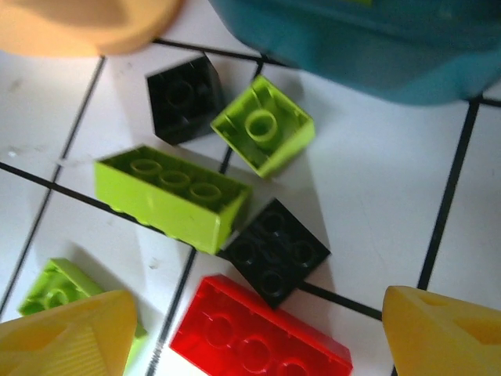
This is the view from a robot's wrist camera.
If the image were spun a whole turn in its own plane, would the red brick at pixel (259,333) lie to the right or left of the long green brick at pixel (172,197)? right
Discarding the one that sits lower in the picture, which of the red brick at pixel (259,333) or the long green brick at pixel (172,197) is kept? the long green brick
From the camera's view, a person staring at the long green brick at pixel (172,197) hears 'look at the red brick at pixel (259,333)'. Which way do they turn, left or right? right
